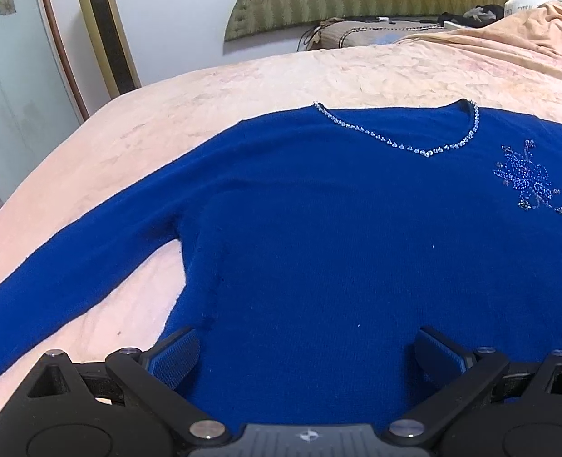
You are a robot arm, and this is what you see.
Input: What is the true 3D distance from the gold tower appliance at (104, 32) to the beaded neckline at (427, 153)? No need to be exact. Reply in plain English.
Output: The distance is about 122 cm.
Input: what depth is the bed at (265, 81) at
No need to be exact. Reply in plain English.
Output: 52 cm or so.
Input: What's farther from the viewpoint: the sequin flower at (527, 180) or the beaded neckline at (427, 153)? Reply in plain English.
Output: The beaded neckline.
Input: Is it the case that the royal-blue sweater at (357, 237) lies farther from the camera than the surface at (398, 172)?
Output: no
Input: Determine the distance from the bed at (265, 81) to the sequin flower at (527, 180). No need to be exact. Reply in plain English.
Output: Straight line: 42 cm.
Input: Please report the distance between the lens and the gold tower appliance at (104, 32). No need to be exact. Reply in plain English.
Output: It's 96 cm away.
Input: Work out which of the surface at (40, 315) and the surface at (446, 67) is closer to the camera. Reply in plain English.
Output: The surface at (40, 315) is nearer.
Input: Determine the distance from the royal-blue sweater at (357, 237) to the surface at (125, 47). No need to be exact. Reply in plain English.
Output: Just about 125 cm.
